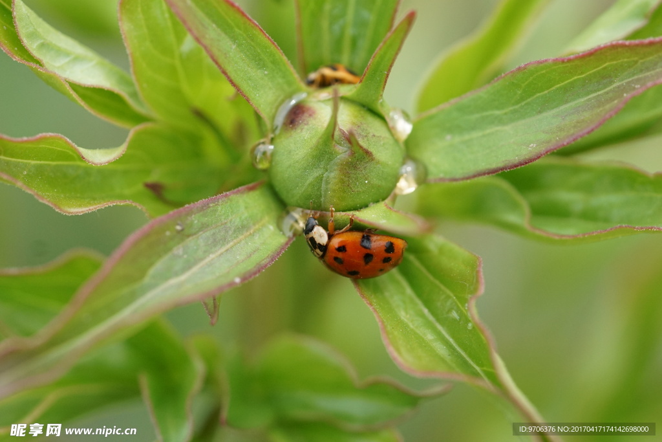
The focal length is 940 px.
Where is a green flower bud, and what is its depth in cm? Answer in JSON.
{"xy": [333, 156], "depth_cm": 6.0}
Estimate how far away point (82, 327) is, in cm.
5.2
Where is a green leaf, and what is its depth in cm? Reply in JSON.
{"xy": [313, 391], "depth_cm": 7.9}
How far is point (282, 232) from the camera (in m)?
0.061
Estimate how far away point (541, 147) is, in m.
0.060
